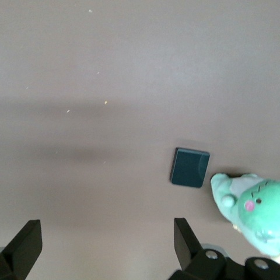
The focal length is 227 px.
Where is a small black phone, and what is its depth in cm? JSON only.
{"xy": [189, 167], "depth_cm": 49.5}
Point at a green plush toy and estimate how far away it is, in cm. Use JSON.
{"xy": [263, 213], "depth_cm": 34.7}
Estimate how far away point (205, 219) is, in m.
0.529
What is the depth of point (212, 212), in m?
0.524
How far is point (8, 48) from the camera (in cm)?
45.5
